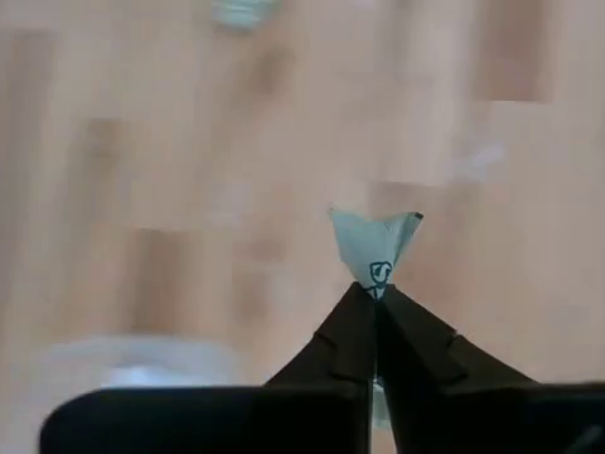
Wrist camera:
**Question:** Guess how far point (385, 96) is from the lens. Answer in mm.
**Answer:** It's 221 mm away.

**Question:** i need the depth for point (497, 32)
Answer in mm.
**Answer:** About 208 mm.

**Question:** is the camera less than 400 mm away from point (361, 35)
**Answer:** Yes

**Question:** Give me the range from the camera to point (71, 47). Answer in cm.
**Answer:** It's 27.9 cm away.

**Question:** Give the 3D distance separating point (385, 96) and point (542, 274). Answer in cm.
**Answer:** Best guess: 12.3 cm.

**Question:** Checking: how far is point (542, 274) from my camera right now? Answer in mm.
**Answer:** 190 mm.

